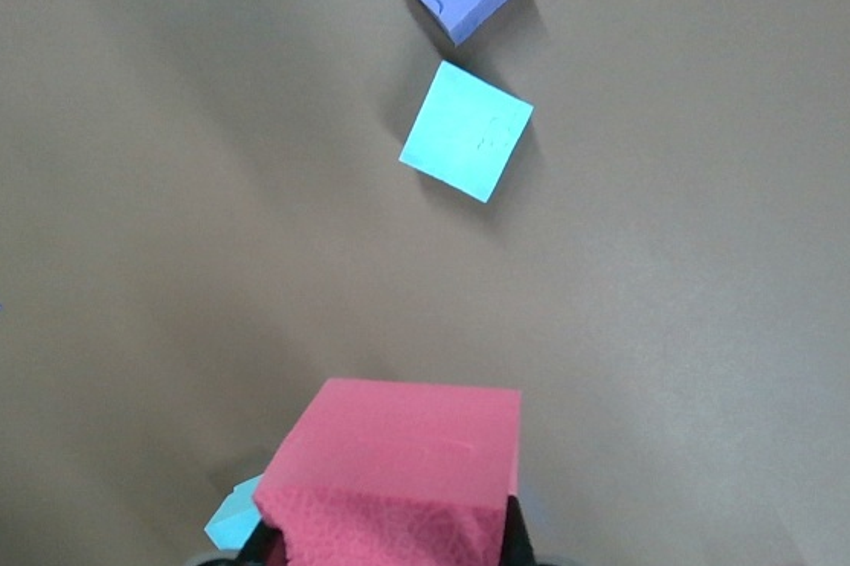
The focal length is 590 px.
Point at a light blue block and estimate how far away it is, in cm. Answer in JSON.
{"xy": [467, 130], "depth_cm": 34.3}
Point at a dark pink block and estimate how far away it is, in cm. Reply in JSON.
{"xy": [386, 488], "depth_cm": 12.7}
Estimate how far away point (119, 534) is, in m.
0.533
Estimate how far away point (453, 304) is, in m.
0.436
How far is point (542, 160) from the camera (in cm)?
40.0
